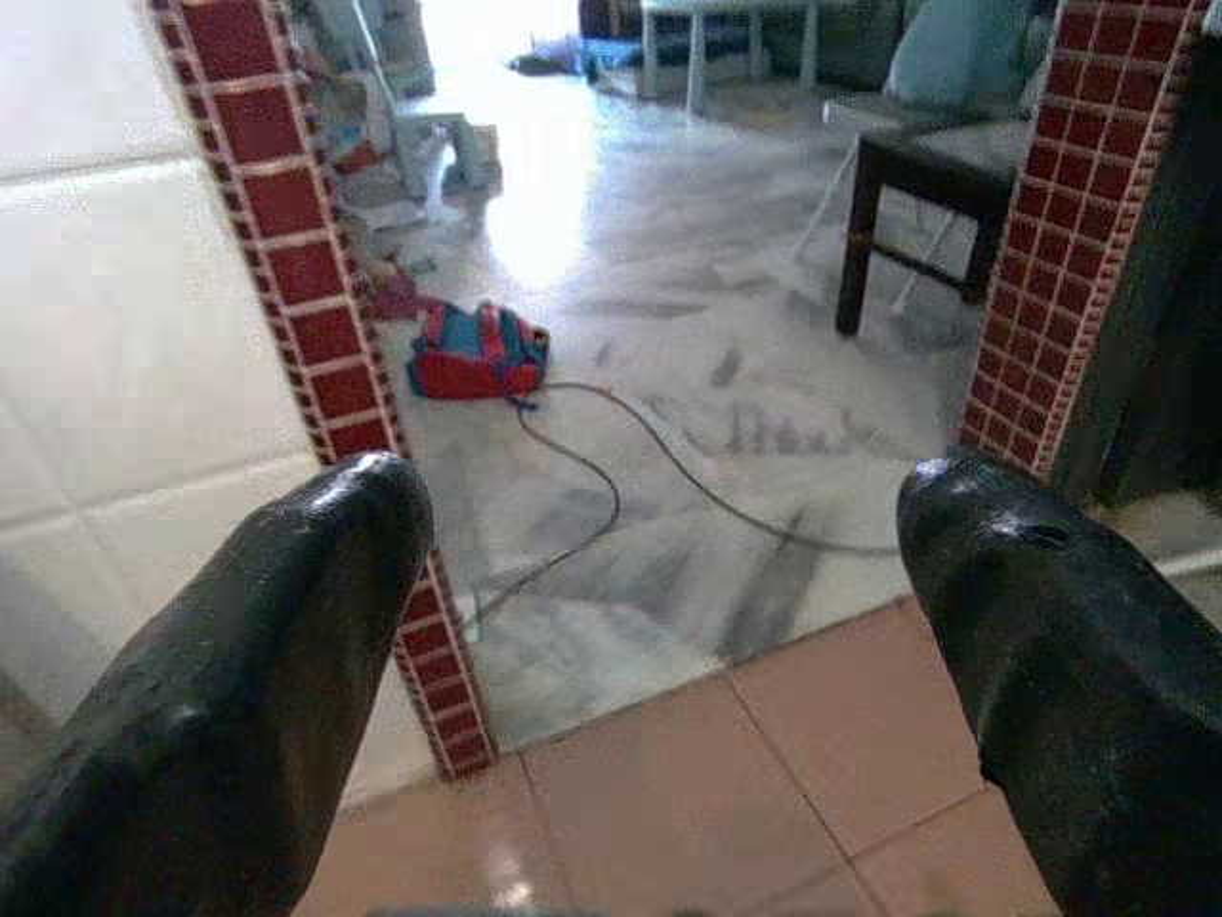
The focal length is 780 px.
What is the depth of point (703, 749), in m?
0.917
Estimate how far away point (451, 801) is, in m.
0.888
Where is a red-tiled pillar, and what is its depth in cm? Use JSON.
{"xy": [1121, 56], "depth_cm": 82.2}
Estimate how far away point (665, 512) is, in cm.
119.7
